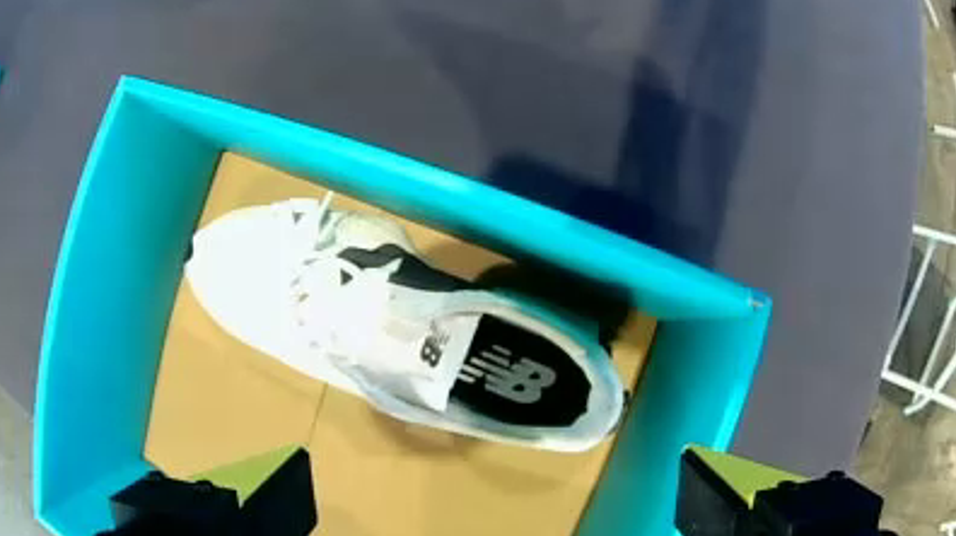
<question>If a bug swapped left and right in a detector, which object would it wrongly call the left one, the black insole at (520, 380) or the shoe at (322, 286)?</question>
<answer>The black insole.</answer>
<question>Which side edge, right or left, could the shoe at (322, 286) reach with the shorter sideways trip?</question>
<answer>Left.</answer>
